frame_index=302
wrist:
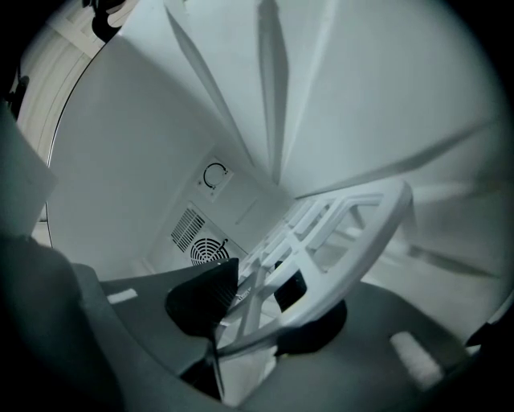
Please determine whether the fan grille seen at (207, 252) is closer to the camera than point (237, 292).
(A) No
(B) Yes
A
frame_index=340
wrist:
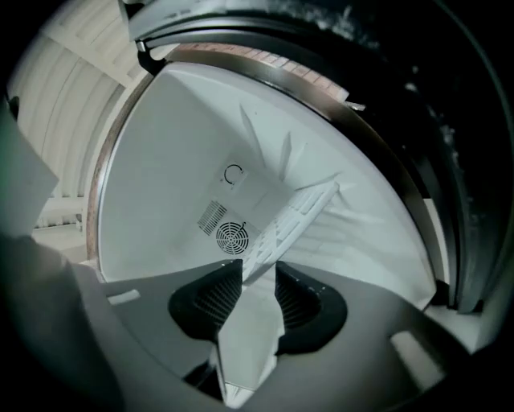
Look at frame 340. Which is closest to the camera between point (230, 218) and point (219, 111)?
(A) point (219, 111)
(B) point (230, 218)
A
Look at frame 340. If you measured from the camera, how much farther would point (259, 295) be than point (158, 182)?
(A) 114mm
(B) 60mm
A
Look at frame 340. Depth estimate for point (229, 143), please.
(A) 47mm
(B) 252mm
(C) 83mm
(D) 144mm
B
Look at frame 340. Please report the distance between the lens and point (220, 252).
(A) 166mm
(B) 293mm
B
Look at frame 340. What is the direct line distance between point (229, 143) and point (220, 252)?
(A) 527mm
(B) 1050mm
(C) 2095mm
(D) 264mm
D
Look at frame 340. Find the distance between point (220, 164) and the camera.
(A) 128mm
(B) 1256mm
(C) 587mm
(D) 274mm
D
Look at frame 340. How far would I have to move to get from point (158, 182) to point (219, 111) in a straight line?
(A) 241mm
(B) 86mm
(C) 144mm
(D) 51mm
C
